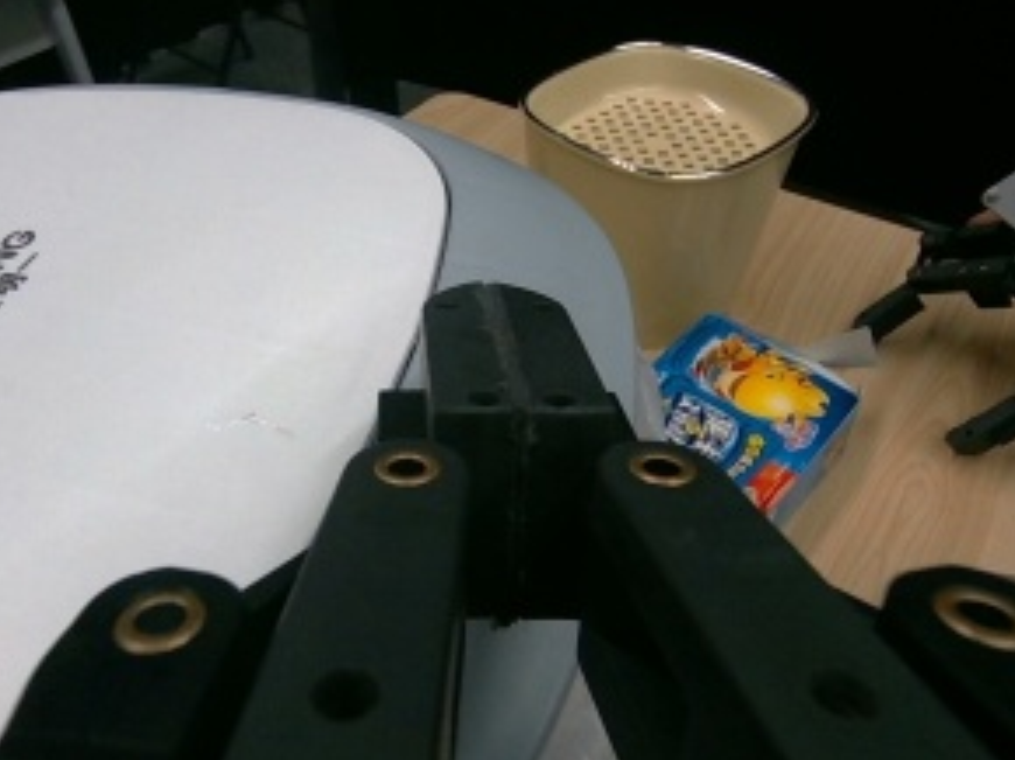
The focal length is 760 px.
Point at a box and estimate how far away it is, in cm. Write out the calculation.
Pixel: (761, 408)
Edges: (674, 344), (825, 464)
Size in pixels = √((825 − 674)² + (464 − 344)²) = 193 px
Physical size ≈ 9.6 cm
Depth = focal length × physical size / size in pixels = 760 × 9.6 / 193 = 37.8 cm
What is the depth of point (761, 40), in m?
1.004
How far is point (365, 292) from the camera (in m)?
0.129
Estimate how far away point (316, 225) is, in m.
0.149
